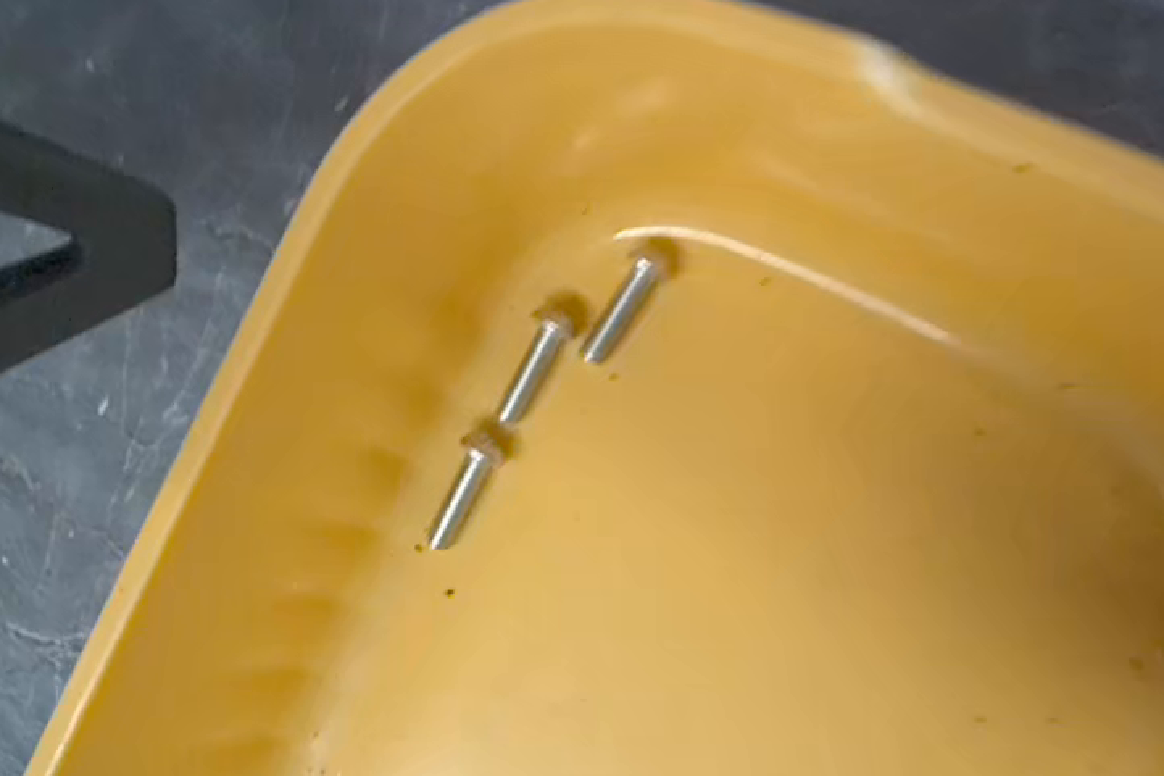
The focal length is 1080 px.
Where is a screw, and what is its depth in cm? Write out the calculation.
Pixel: (482, 444)
Opposite edges: (429, 542), (492, 435)
Size in pixels = sqrt((492 - 429)^2 + (542 - 435)^2) = 124 px
Real size ≈ 2.4 cm
Distance from the camera = focal length * real size / size in pixels = 1080 * 2.4 / 124 = 20.9 cm
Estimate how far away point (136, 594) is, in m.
0.174
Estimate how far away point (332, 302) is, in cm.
18.5
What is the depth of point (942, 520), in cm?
18.9
